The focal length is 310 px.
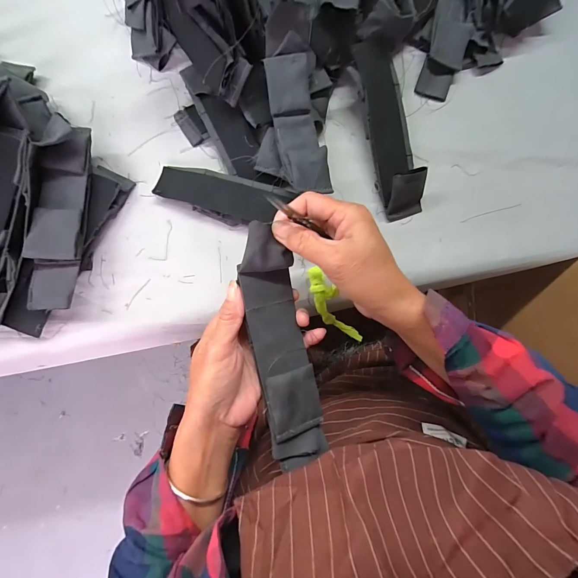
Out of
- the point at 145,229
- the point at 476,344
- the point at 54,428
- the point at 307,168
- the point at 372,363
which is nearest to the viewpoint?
the point at 476,344

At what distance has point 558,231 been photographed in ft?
1.214

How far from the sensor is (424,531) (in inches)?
7.08

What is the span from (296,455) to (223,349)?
0.368 ft

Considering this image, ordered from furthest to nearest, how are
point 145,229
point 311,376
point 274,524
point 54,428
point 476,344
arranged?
point 54,428, point 145,229, point 311,376, point 476,344, point 274,524

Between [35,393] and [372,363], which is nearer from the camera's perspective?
[372,363]

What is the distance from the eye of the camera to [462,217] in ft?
1.229

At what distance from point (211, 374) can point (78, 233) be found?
214 millimetres

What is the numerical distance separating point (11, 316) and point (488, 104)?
604 millimetres

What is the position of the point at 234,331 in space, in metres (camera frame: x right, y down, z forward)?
(-0.045, 0.035, 0.257)

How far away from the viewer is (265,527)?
184 millimetres

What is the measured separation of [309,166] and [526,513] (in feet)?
1.025

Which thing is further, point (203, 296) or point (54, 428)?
point (54, 428)

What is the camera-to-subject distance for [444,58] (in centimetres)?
38.5

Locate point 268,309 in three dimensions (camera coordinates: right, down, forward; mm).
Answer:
(-18, 18, 272)

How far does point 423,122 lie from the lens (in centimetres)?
39.0

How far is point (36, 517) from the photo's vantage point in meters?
0.989

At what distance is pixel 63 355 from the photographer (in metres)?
0.342

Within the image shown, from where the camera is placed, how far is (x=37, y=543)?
0.994 meters

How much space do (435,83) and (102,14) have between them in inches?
17.18

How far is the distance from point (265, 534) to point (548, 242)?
1.367 feet

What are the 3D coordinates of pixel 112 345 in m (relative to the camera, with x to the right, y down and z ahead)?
(-0.198, 0.063, 0.350)
